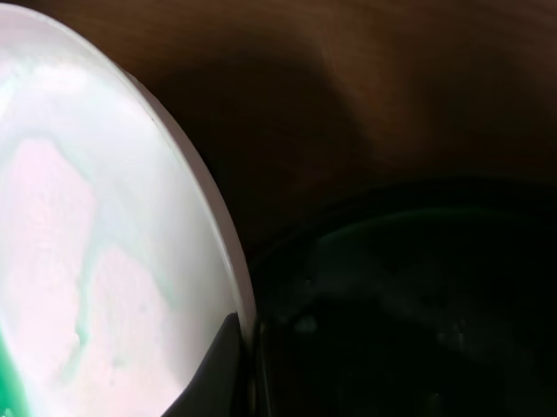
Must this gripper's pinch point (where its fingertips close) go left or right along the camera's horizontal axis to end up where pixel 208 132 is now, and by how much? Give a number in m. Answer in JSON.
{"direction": "left", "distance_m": 0.037}

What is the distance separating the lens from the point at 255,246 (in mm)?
230

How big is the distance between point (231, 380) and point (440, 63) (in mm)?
245

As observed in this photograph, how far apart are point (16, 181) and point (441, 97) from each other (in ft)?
0.781

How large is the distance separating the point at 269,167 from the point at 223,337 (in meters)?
0.170

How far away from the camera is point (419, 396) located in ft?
0.711

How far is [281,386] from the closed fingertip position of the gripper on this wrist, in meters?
0.035

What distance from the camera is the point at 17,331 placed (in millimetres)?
153

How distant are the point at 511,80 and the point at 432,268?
0.129m

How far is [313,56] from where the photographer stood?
0.244m

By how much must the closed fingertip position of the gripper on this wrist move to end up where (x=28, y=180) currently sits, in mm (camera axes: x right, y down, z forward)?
(-88, -46, 43)

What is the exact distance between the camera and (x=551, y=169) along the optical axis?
0.777 ft

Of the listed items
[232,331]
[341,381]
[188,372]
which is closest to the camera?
[232,331]

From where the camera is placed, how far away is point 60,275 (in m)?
0.145

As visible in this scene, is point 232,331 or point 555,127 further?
point 555,127

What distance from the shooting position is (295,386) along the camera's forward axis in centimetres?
6.2

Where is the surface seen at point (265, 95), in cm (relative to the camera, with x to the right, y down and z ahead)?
(-0.9, -7.4, 24.5)

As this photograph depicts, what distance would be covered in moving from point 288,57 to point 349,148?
7.2 cm

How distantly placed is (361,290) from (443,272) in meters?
0.049

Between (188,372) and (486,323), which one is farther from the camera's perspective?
(486,323)

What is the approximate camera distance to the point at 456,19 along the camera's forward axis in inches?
9.65

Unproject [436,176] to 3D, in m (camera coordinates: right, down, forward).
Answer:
(0.095, -0.019, 0.236)

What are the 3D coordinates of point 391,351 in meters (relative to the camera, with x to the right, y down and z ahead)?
(0.064, 0.082, 0.221)

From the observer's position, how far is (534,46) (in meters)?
0.250

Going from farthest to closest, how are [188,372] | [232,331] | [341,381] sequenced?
1. [341,381]
2. [188,372]
3. [232,331]

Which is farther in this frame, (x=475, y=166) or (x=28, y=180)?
(x=475, y=166)

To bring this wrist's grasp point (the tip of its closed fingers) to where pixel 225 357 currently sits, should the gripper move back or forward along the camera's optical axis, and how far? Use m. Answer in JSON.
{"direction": "back", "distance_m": 0.025}
